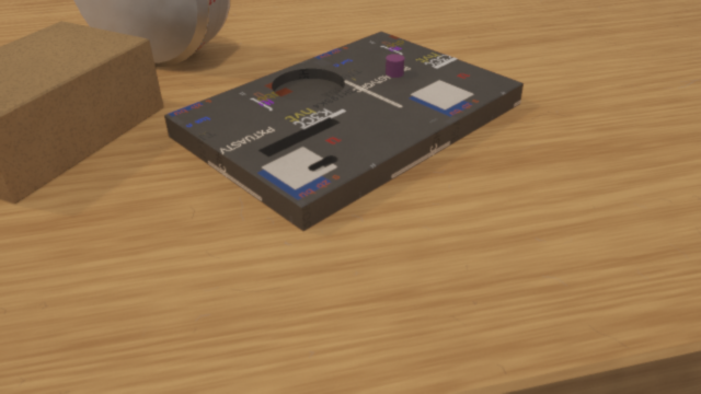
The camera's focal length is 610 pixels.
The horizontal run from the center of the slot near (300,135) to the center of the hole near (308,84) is 5.0 centimetres.
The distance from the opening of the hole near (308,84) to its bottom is 0.6 centimetres.
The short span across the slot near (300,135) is 0.7 centimetres.
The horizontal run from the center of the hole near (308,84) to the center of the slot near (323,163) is 7.2 centimetres.
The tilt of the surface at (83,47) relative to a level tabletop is 0 deg.
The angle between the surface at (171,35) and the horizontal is 90 deg.
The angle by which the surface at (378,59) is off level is 0 deg.
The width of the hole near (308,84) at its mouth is 3.6 centimetres.
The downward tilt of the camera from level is 37 deg.
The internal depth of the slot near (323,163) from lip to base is 0.4 centimetres.
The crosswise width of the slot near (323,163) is 0.6 centimetres.
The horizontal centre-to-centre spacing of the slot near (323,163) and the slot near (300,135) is 2.4 centimetres.
